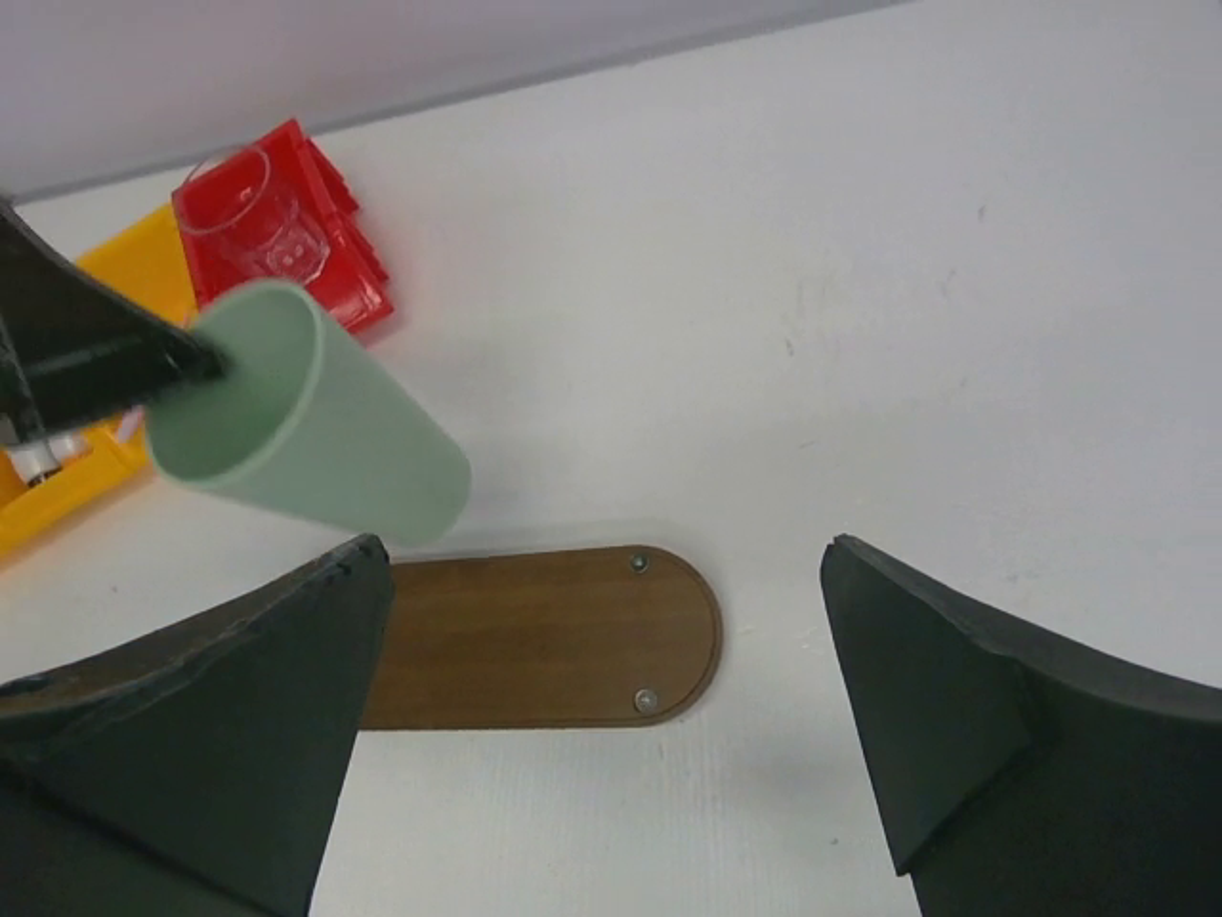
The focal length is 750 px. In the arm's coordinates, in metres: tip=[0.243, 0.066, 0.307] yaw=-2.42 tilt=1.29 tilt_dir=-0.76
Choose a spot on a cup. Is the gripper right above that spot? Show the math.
Cup: at (308, 430)
Going straight down, the gripper lands at: (755, 695)
Gap right in the picture ≈ -0.137 m
Gap up in the picture ≈ 0.075 m
Picture right, in the arm's axes = (cos(yaw), sin(yaw)) = (cos(-2.42), sin(-2.42)) = (-0.751, -0.661)
Picture up, in the arm's axes = (-sin(yaw), cos(yaw)) = (0.661, -0.751)
Move = gap right × picture right + gap up × picture up = -0.137 × (-0.751, -0.661) + 0.075 × (0.661, -0.751) = (0.152, 0.034) m
Target = tip + move = (0.243, 0.066) + (0.152, 0.034) = (0.395, 0.100) m
Length of the move = √(0.152² + 0.034²) = 0.156 m
Lined up (within 0.02 m)? 0.156 ≥ 0.02, so no
